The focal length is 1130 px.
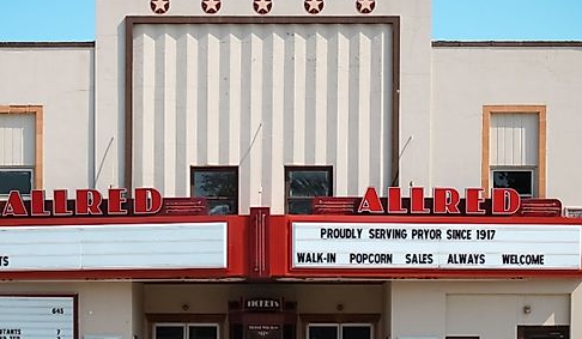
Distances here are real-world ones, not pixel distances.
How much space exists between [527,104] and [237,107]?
6.39m

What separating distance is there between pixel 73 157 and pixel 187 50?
136 inches

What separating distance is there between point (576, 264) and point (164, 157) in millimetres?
9200

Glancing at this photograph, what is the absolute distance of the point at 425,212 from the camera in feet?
78.5

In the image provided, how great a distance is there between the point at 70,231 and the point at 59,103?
310cm

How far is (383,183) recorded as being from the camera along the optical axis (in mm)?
25200

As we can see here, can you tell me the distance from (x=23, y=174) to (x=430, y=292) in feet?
31.0

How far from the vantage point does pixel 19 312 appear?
970 inches

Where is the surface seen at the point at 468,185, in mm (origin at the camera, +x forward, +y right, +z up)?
(25227, 3931, -346)

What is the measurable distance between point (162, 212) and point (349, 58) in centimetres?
544

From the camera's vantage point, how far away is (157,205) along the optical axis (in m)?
23.6

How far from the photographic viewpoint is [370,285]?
27096 millimetres

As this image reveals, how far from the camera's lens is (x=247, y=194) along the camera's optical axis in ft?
82.0

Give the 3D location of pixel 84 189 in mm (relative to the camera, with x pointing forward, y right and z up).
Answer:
(24618, -4505, -443)

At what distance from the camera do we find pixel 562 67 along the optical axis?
25.3 meters

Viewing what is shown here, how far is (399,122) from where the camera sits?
82.1ft

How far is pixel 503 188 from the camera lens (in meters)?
24.9

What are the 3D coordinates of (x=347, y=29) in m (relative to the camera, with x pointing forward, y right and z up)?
(25.27, 1.26, 3.10)
